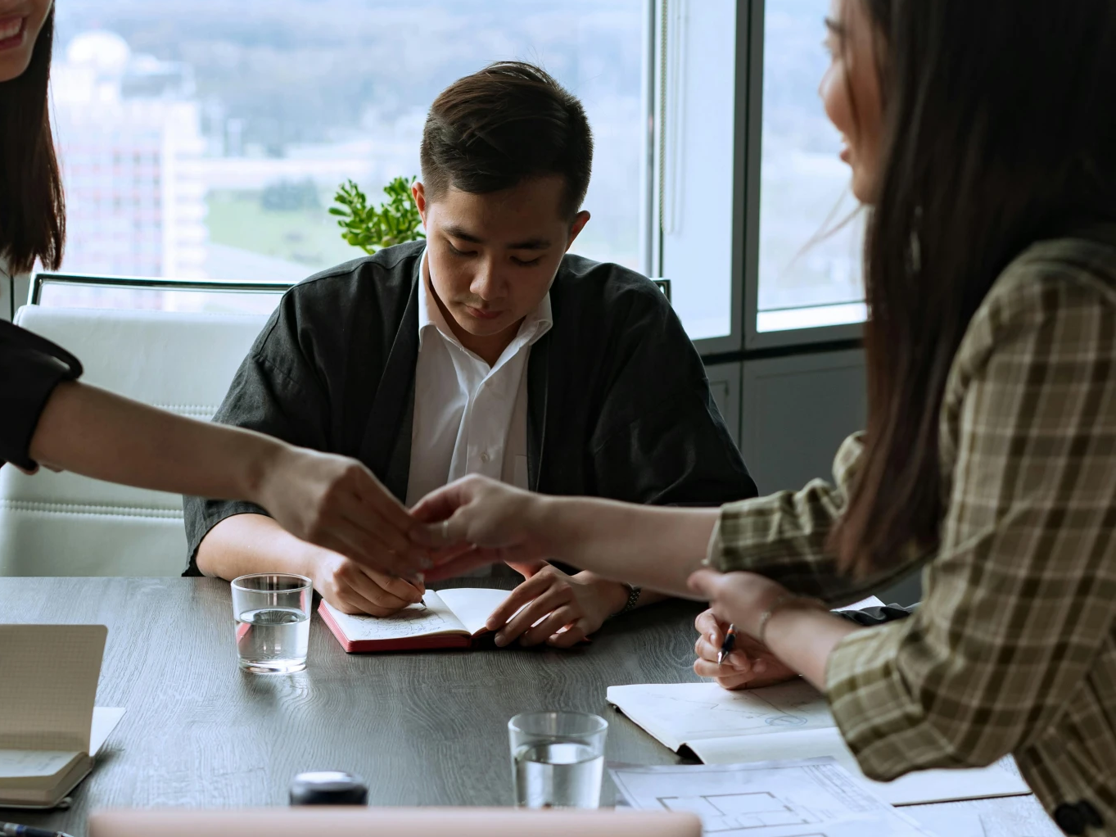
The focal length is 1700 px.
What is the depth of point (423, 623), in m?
1.911
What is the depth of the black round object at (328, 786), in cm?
110.6
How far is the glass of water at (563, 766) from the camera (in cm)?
134.4
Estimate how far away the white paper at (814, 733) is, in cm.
158.2
